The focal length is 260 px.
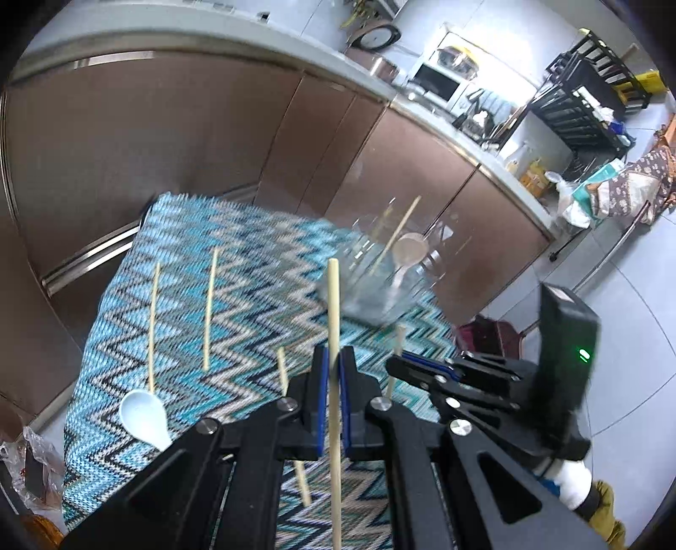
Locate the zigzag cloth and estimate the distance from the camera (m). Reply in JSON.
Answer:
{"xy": [237, 305], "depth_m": 0.323}

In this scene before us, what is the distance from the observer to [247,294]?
34.2 cm

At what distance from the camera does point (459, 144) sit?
2.688ft

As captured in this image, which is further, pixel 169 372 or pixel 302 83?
pixel 302 83

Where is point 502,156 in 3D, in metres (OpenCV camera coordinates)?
(0.975, -0.743, 1.135)

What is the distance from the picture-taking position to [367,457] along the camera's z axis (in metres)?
0.065

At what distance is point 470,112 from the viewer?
998 millimetres

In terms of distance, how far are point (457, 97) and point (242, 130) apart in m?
1.304

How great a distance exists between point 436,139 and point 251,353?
1000 mm

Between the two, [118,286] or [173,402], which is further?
[118,286]

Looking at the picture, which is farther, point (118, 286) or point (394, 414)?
point (118, 286)

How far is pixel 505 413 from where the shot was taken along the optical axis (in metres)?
0.137

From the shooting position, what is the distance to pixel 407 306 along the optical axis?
14.93 inches

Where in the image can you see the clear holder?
(372, 288)

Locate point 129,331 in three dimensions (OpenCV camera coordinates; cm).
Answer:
(-23.8, 5.4, 22.7)

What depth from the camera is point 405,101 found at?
0.822 m

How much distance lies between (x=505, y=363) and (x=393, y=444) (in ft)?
0.678

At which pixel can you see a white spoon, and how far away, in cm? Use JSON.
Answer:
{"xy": [144, 413], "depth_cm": 17.8}

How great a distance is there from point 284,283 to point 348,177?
0.889 m

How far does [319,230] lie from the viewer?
19.72 inches
